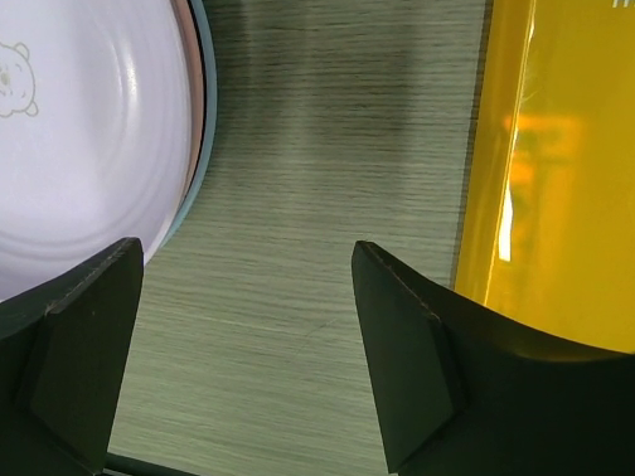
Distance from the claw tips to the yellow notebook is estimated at 11.1 centimeters.
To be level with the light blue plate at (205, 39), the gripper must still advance 6.5 centimeters.
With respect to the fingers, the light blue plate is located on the left.
